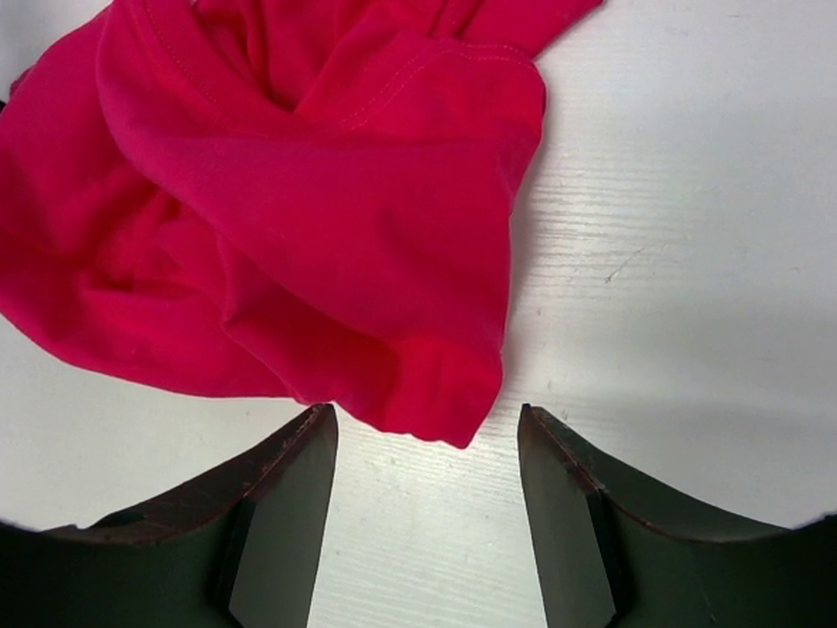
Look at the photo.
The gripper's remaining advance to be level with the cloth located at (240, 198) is 9.2 centimeters.
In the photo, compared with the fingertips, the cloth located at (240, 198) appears higher.
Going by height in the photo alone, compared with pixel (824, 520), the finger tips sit higher.
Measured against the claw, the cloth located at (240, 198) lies left.
